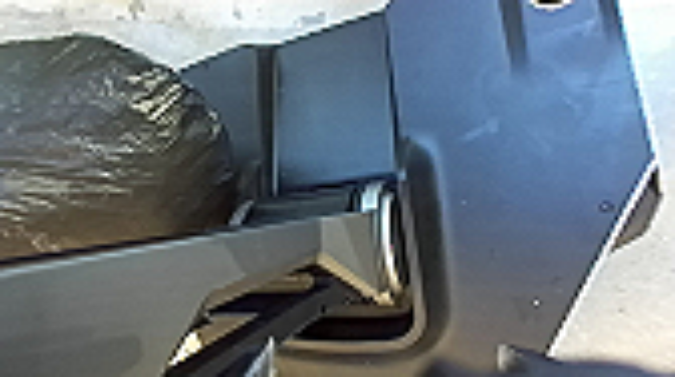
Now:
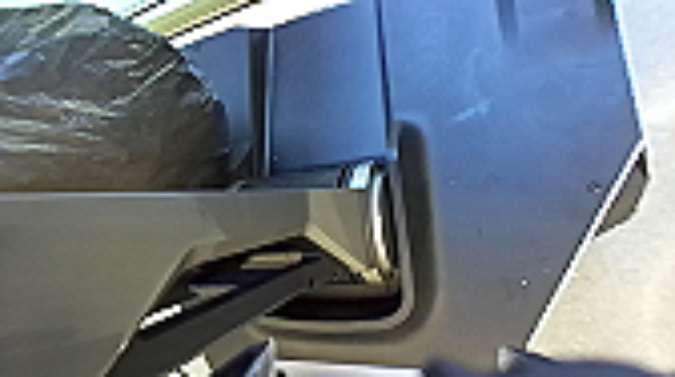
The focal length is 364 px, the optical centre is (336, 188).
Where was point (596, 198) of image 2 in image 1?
[608, 220]
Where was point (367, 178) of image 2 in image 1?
[376, 202]
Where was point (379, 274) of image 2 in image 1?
[391, 298]
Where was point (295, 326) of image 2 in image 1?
[308, 346]
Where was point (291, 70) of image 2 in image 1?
[297, 90]
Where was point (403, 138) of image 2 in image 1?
[412, 160]
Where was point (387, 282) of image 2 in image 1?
[399, 302]
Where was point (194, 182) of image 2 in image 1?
[202, 210]
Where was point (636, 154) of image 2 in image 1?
[649, 174]
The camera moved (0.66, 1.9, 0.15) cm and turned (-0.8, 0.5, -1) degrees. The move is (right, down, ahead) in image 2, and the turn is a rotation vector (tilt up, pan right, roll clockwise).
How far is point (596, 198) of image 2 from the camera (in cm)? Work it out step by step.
Match in image 1: (608, 220)
Lens distortion: small
Corrected for the turn = (608, 220) rotated by (0.8, -0.5, 1) degrees = (602, 219)
Parallax in y = 219 - 198 = 21 px
Pixels from centre = 219 - 188 = 31 px
Depth = (focal length * move down - pixels from centre * move ahead) / parallax = (364 * 1.9 - 31 * 0.15) / 21 = (691.6 - 4.65) / 21 = 686.95 / 21 = 32.7 cm
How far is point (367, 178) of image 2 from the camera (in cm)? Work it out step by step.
Match in image 1: (376, 202)
Lens distortion: small
Corrected for the turn = (376, 202) rotated by (0.8, -0.5, 1) degrees = (373, 198)
Parallax in y = 198 - 178 = 20 px
Pixels from centre = 198 - 188 = 10 px
Depth = (focal length * move down - pixels from centre * move ahead) / parallax = (364 * 1.9 - 10 * 0.15) / 20 = (691.6 - 1.5) / 20 = 690.1 / 20 = 34.5 cm
